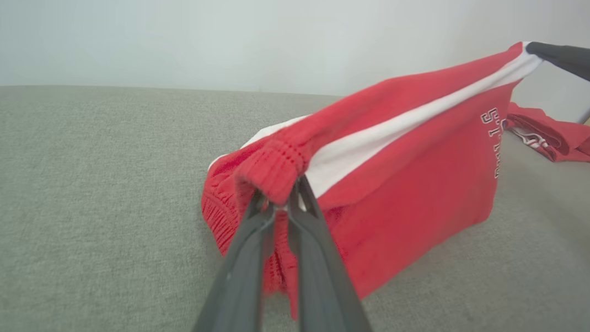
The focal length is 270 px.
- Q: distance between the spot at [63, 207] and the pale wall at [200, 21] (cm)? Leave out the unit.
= 42
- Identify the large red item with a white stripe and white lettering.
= A garment
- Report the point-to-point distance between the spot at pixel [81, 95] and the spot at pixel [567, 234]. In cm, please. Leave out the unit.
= 58
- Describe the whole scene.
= A gripper reaching in from the bottom pinches a red garment with white stripes, while a dark tool at the upper right holds another part of it up. The garment rests partly on a grey textured surface in front of a pale wall. More crumpled red fabric lies at the right edge.
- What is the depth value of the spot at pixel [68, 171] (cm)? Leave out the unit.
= 20
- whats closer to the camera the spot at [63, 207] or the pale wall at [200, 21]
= spot at [63, 207]
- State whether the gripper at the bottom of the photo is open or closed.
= Closed, pinching fabric
